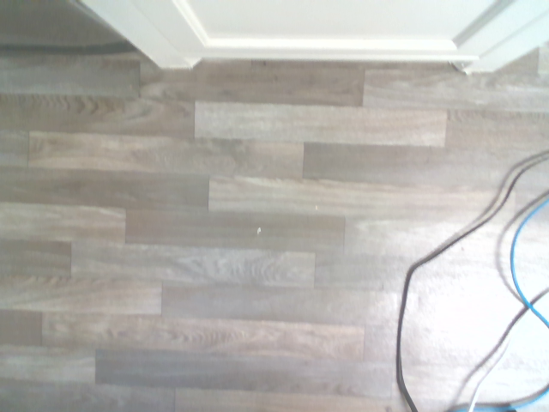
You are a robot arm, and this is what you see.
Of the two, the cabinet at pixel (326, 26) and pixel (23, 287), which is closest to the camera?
cabinet at pixel (326, 26)
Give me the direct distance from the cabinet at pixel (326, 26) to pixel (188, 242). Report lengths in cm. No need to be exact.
46
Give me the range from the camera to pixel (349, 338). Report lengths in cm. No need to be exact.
95
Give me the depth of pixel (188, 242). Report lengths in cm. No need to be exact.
95
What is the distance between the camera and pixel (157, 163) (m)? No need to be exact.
0.95
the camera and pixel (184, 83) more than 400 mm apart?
Yes
